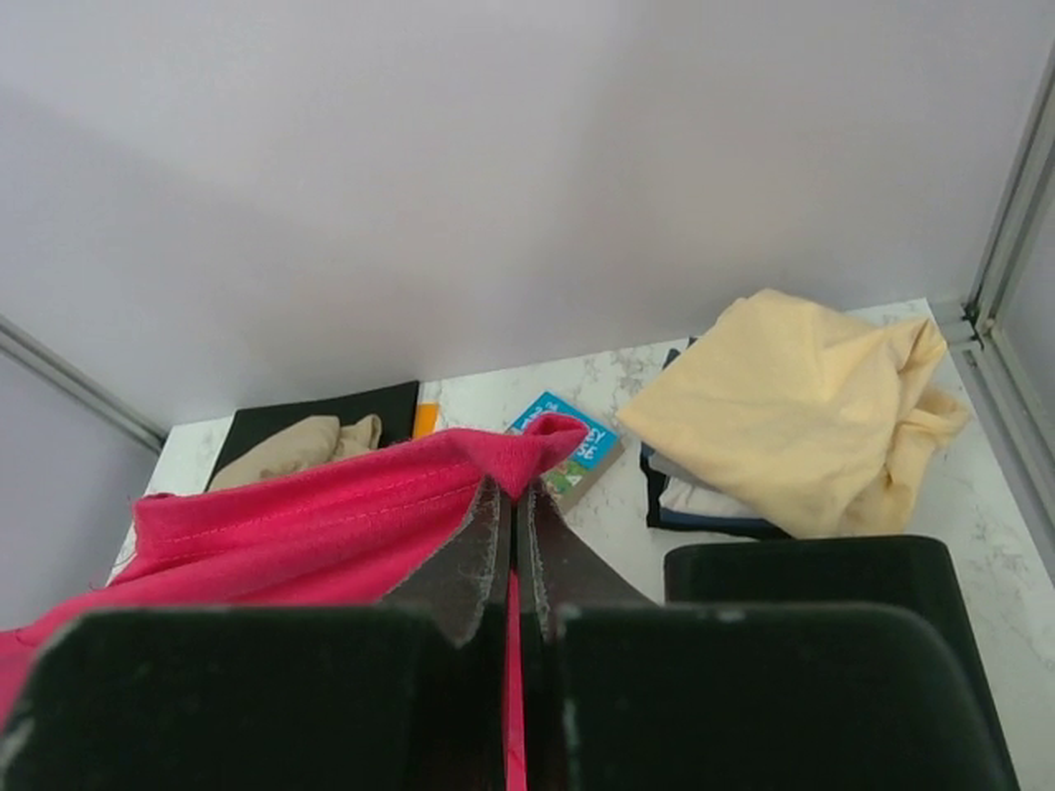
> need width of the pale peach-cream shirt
23.5 cm.
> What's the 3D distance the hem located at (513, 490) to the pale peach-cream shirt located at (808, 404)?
53.2 cm.
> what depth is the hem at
13.2 cm.
